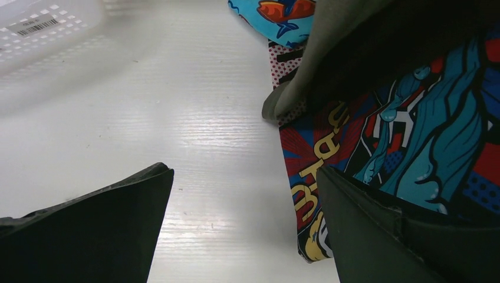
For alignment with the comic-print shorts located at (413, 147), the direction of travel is right.
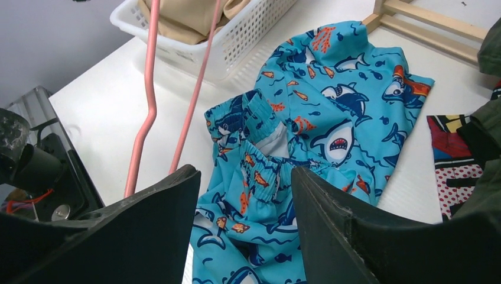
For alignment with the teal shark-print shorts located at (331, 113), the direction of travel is right.
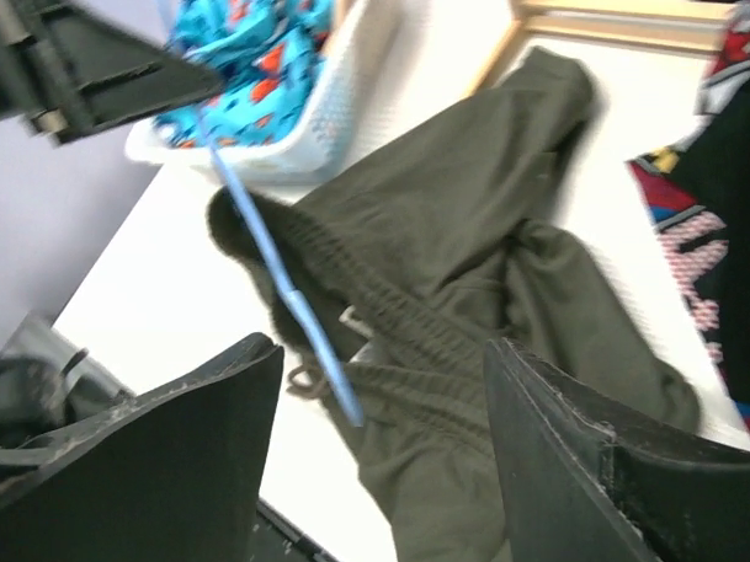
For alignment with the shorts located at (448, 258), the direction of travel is right.
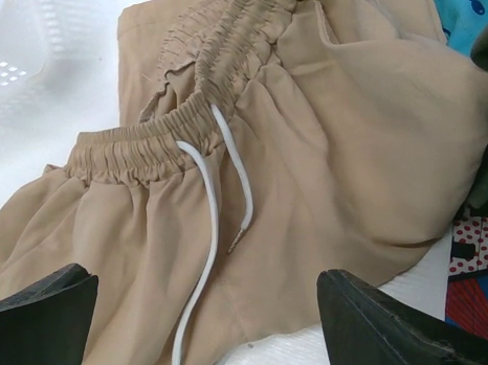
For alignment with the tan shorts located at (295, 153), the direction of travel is right.
